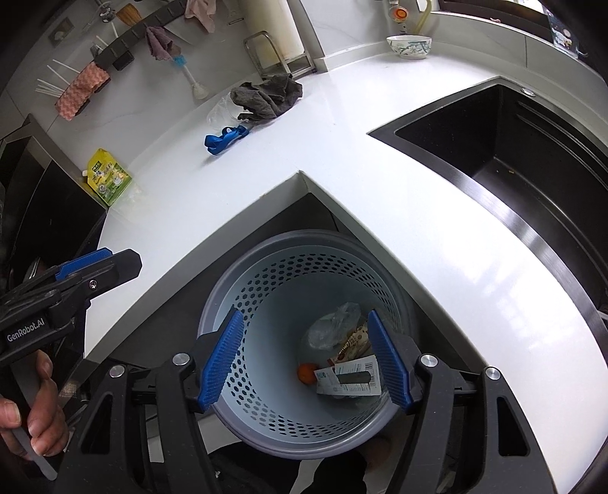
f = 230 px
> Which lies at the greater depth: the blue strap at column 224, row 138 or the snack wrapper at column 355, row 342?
The snack wrapper
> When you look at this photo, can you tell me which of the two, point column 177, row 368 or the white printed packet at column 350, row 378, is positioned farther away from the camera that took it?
The white printed packet at column 350, row 378
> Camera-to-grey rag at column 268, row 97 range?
325mm
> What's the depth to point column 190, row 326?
348mm
